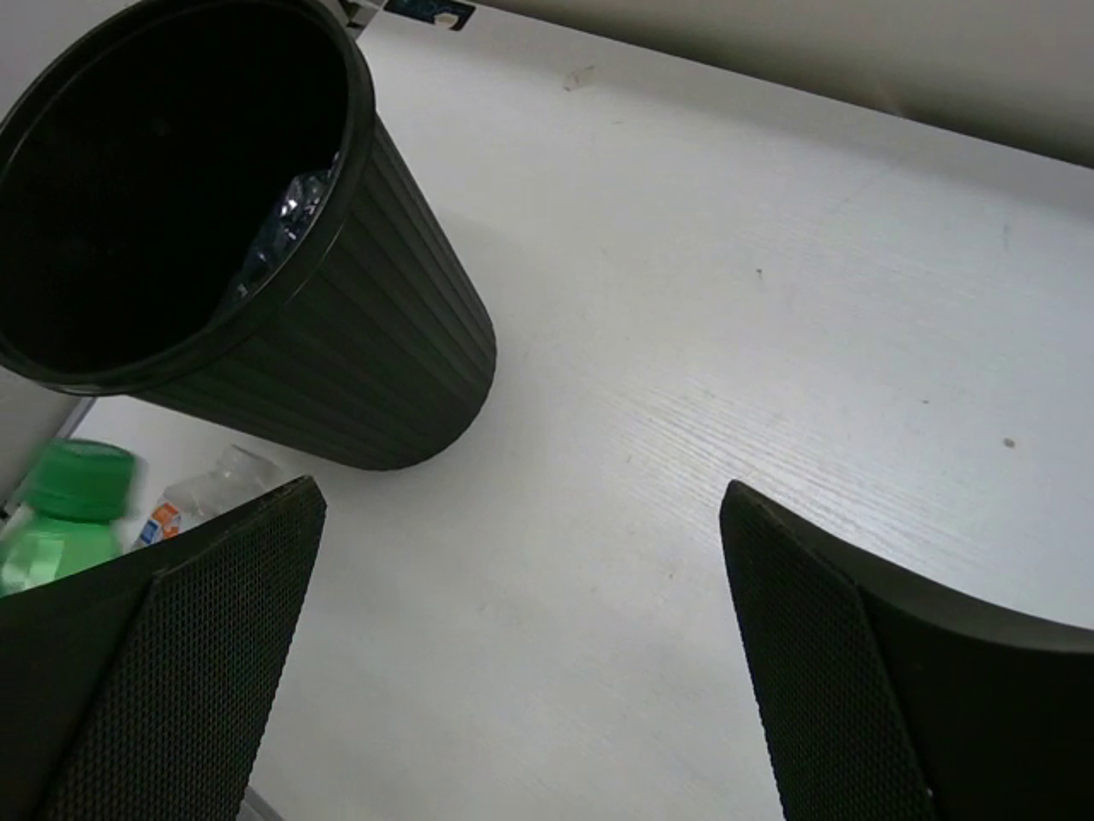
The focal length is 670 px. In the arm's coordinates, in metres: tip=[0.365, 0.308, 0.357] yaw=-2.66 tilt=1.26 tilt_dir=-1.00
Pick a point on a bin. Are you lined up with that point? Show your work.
Bin: pixel (385, 334)
Spot straight below the gripper: (669, 617)
Offset right in the picture ≈ -0.131 m
Offset up in the picture ≈ 0.138 m
Picture right, in the arm's axes = (cos(yaw), sin(yaw)) = (cos(-2.66), sin(-2.66)) = (-0.886, -0.463)
Picture up, in the arm's axes = (-sin(yaw), cos(yaw)) = (0.463, -0.886)
Move = offset right · picture right + offset up · picture up = -0.131 · (-0.886, -0.463) + 0.138 · (0.463, -0.886) = (0.180, -0.062) m
Target = tip + move = (0.365, 0.308) + (0.180, -0.062) = (0.545, 0.246) m
Distance to move = √(0.180² + (-0.062)²) = 0.190 m
Lined up (within 0.02 m)? 0.190 ≥ 0.02, so no
